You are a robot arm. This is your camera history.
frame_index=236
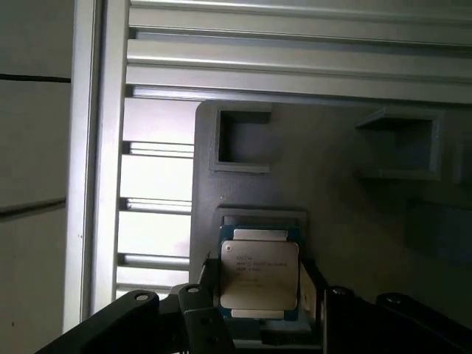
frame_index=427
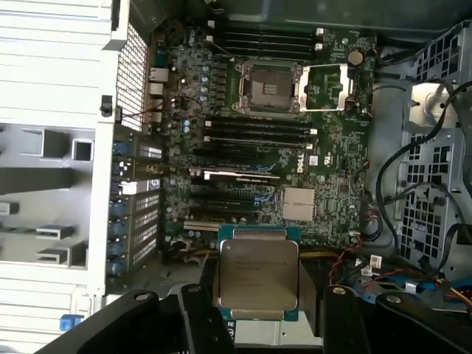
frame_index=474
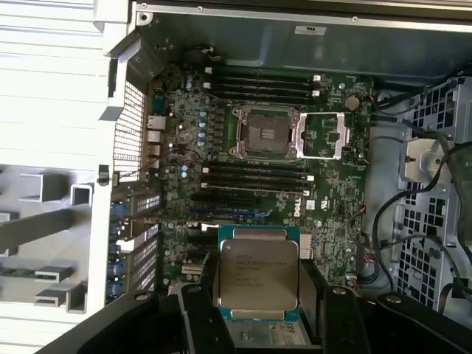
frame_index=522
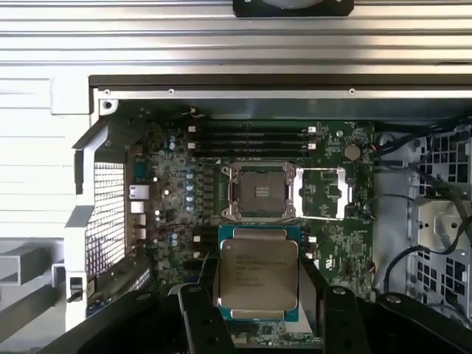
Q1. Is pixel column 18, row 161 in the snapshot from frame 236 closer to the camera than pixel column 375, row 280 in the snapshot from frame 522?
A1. no

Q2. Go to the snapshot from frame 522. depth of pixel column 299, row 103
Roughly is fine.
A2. 25 centimetres

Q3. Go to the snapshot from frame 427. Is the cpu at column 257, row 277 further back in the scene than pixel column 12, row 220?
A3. no

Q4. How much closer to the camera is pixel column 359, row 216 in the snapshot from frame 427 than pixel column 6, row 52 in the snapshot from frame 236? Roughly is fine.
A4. 63 centimetres

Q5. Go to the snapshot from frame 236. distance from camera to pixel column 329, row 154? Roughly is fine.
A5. 20 centimetres

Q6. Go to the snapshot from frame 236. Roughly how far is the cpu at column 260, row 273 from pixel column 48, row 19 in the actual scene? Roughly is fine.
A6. 128 centimetres

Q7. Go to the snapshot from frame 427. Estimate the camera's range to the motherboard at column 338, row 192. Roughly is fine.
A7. 41 centimetres

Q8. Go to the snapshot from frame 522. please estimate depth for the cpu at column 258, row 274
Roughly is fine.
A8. 16 centimetres

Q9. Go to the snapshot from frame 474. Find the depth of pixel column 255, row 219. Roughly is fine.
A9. 41 centimetres

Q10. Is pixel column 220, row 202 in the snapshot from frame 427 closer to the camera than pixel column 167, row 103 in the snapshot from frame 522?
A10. no

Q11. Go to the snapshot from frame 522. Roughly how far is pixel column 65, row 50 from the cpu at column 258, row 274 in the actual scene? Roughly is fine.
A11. 41 centimetres

